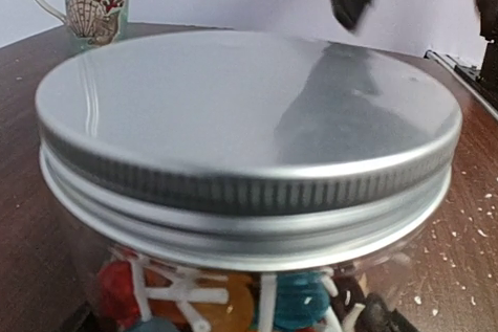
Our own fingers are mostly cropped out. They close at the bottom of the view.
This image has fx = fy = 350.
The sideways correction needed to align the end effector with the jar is 0.001 metres to the right.
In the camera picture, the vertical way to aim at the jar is up.
